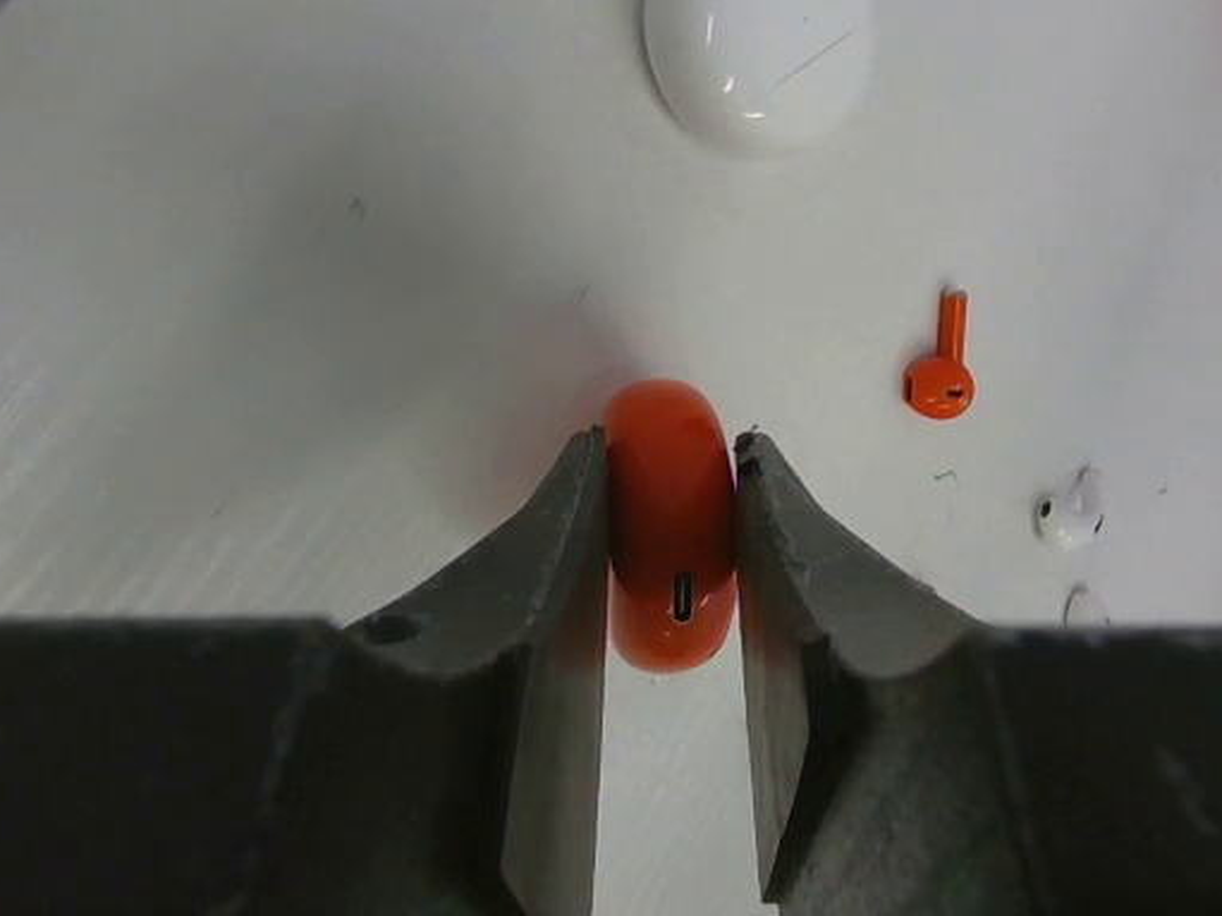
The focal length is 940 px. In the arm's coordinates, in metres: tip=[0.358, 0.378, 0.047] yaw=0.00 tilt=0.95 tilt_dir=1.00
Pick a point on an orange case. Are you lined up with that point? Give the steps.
Orange case: pixel (670, 570)
Spot straight below the gripper: (677, 450)
Offset right in the picture ≈ -0.011 m
Offset up in the picture ≈ -0.014 m
Picture right, in the arm's axes = (cos(yaw), sin(yaw)) = (cos(0.00), sin(0.00)) = (1.000, 0.000)
Picture up, in the arm's axes = (-sin(yaw), cos(yaw)) = (0.000, 1.000)
Move = offset right * picture right + offset up * picture up = -0.011 * (1.000, 0.000) + (-0.014) * (0.000, 1.000) = (-0.011, -0.014) m
New position = tip + move = (0.358, 0.378) + (-0.011, -0.014) = (0.347, 0.364) m
Distance to move = sqrt((-0.011)^2 + (-0.014)^2) = 0.018 m
Lined up (within 0.02 m)? 0.018 < 0.02, so yes
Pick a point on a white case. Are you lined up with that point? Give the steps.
White case: pixel (759, 20)
Spot straight below the gripper: (677, 450)
Offset right in the picture ≈ 0.025 m
Offset up in the picture ≈ 0.071 m
Picture right, in the arm's axes = (cos(yaw), sin(yaw)) = (cos(0.00), sin(0.00)) = (1.000, 0.000)
Picture up, in the arm's axes = (-sin(yaw), cos(yaw)) = (0.000, 1.000)
Move = offset right * picture right + offset up * picture up = 0.025 * (1.000, 0.000) + 0.071 * (0.000, 1.000) = (0.025, 0.071) m
New position = tip + move = (0.358, 0.378) + (0.025, 0.071) = (0.383, 0.449) m
Distance to move = sqrt(0.025^2 + 0.071^2) = 0.075 m
Lined up (within 0.02 m)? 0.075 >= 0.02, so no
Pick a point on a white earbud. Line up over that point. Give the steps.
White earbud: pixel (1070, 517)
Spot straight below the gripper: (677, 450)
Offset right in the picture ≈ 0.160 m
Offset up in the picture ≈ -0.050 m
Picture right, in the arm's axes = (cos(yaw), sin(yaw)) = (cos(0.00), sin(0.00)) = (1.000, 0.000)
Picture up, in the arm's axes = (-sin(yaw), cos(yaw)) = (0.000, 1.000)
Move = offset right * picture right + offset up * picture up = 0.160 * (1.000, 0.000) + (-0.050) * (0.000, 1.000) = (0.160, -0.050) m
New position = tip + move = (0.358, 0.378) + (0.160, -0.050) = (0.518, 0.328) m
Distance to move = sqrt(0.160^2 + (-0.050)^2) = 0.168 m
Already lined up (within 0.02 m)? 0.168 >= 0.02, so no
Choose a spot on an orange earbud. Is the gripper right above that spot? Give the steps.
Orange earbud: pixel (941, 369)
Spot straight below the gripper: (677, 450)
Offset right in the picture ≈ 0.098 m
Offset up in the picture ≈ 0.000 m
Picture right, in the arm's axes = (cos(yaw), sin(yaw)) = (cos(0.00), sin(0.00)) = (1.000, 0.000)
Picture up, in the arm's axes = (-sin(yaw), cos(yaw)) = (0.000, 1.000)
Move = offset right * picture right + offset up * picture up = 0.098 * (1.000, 0.000) + 0.000 * (0.000, 1.000) = (0.098, 0.000) m
New position = tip + move = (0.358, 0.378) + (0.098, 0.000) = (0.456, 0.378) m
Distance to move = sqrt(0.098^2 + 0.000^2) = 0.098 m
Lined up (within 0.02 m)? 0.098 >= 0.02, so no
